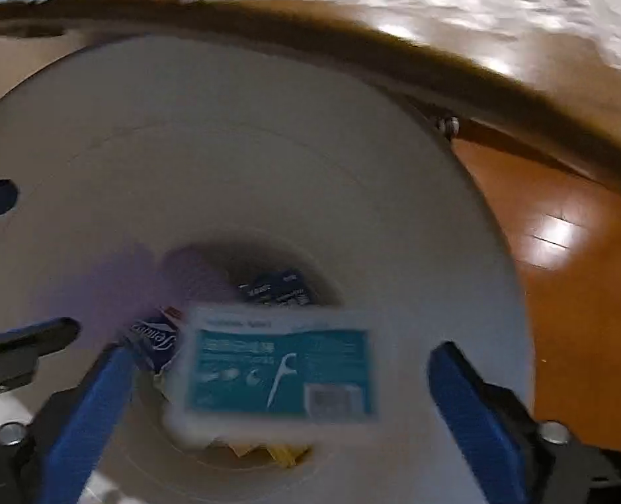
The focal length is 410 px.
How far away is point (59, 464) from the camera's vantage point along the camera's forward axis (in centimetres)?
5.7

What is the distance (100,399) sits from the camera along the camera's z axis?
77 millimetres

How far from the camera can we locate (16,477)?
0.164 feet

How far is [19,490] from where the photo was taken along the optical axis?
48 millimetres

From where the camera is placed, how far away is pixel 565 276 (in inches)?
25.12

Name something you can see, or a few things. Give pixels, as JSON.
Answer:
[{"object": "floor", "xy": [586, 275]}]

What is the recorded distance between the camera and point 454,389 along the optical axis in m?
0.091
